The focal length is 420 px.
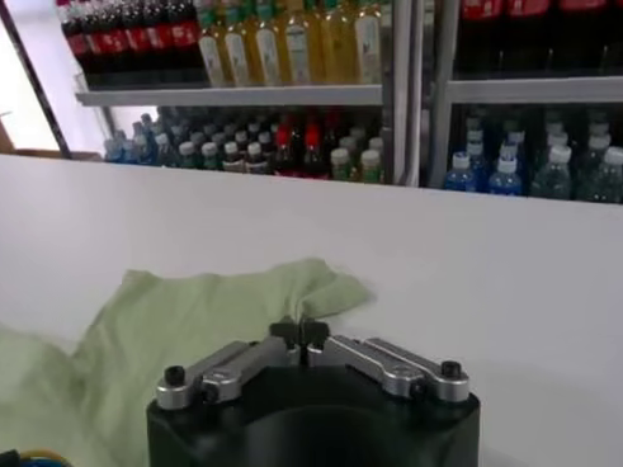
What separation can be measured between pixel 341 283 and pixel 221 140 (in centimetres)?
92.9

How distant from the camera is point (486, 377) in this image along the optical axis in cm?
19.9

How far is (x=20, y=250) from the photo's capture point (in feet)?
1.13

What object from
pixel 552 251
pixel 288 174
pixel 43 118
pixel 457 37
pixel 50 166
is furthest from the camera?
pixel 43 118

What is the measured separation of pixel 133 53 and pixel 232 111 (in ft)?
1.01

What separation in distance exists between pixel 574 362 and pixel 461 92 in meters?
0.65

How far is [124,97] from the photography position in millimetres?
1067

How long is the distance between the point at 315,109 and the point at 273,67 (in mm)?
193

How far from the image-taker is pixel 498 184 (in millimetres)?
823

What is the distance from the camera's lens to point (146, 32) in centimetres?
96.1

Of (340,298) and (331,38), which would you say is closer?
(340,298)

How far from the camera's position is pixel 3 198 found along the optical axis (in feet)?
1.43

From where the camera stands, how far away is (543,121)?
35.18 inches

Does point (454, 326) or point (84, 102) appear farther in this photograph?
point (84, 102)

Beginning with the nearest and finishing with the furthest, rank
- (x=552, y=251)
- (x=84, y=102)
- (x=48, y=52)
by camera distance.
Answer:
(x=552, y=251), (x=84, y=102), (x=48, y=52)

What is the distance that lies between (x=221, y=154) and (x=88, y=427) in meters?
0.96

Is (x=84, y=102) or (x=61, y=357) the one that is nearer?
(x=61, y=357)

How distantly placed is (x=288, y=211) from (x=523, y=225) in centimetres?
16.9

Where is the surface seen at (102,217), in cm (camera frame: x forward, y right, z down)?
(37.3, -19.1, -1.4)

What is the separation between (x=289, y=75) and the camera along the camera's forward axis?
0.89 meters

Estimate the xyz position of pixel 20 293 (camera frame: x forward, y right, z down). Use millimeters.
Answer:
(297, -215, 44)

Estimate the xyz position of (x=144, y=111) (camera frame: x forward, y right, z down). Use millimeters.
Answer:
(1991, -811, -591)

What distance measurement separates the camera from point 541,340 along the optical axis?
0.21 meters
